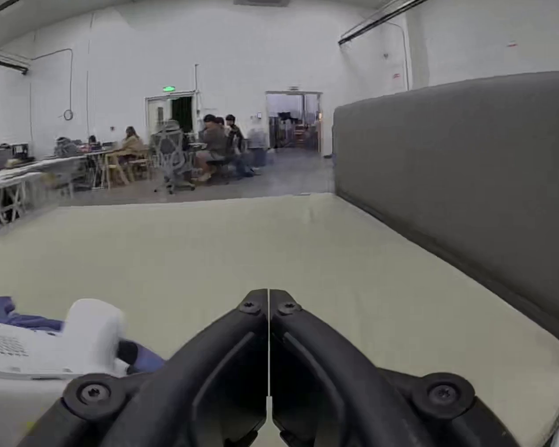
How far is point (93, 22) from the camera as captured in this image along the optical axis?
4396 mm

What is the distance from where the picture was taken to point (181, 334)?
0.451 m

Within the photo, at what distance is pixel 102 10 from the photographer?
431.7 cm

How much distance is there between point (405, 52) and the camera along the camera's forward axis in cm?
576.4

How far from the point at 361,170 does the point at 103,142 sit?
7.570 metres

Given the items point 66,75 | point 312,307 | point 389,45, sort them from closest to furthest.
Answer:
point 312,307, point 66,75, point 389,45

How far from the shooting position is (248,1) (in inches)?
122.09

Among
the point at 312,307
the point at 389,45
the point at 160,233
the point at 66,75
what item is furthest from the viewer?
the point at 389,45

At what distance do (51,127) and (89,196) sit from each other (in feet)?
15.419

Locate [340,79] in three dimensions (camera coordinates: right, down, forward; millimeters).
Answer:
(1979, -4395, 6791)

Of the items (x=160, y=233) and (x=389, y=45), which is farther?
(x=389, y=45)

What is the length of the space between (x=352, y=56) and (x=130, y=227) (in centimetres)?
826.6

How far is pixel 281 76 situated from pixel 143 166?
459.6 cm

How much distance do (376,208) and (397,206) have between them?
15.7cm

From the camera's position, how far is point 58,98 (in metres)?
4.972

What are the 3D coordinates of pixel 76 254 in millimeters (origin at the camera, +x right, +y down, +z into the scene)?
(-725, 146, 713)

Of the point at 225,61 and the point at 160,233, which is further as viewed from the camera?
the point at 225,61

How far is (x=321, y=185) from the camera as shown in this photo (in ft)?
13.996

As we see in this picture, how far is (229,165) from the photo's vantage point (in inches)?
184.98

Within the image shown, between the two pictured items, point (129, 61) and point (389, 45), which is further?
point (389, 45)

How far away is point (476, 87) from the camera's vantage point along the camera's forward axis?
442 mm

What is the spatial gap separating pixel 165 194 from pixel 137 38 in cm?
538.7

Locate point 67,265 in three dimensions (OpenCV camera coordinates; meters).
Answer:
(-0.698, 0.174, 0.639)
